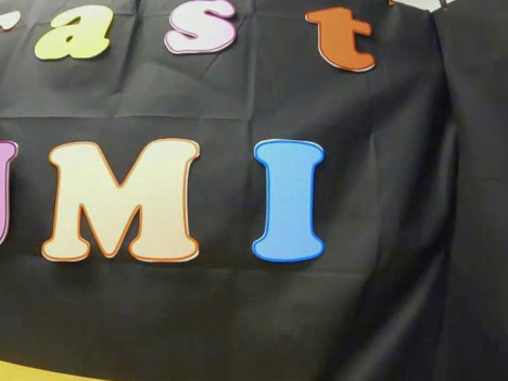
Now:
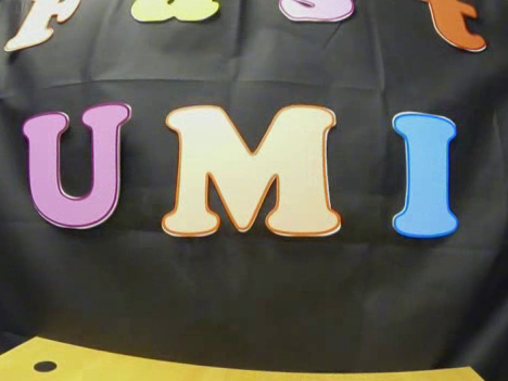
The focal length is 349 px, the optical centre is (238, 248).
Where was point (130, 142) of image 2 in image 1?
[20, 176]
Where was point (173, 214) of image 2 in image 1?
[50, 241]
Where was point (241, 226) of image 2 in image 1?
[108, 252]
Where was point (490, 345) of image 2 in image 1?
[376, 364]
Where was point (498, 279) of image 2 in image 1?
[375, 299]
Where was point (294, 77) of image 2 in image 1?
[166, 111]
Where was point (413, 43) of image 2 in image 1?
[290, 69]
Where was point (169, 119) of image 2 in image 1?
[52, 155]
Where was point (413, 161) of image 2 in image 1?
[273, 188]
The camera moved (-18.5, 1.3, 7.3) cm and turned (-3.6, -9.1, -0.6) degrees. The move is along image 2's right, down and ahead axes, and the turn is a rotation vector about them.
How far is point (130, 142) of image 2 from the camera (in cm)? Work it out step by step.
In image 1: (20, 176)
Lens distortion: too large to triangulate
Estimated depth ~ 75.8 cm
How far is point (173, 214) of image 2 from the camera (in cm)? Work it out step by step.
In image 1: (50, 241)
Lens distortion: too large to triangulate
Estimated depth ~ 76.7 cm
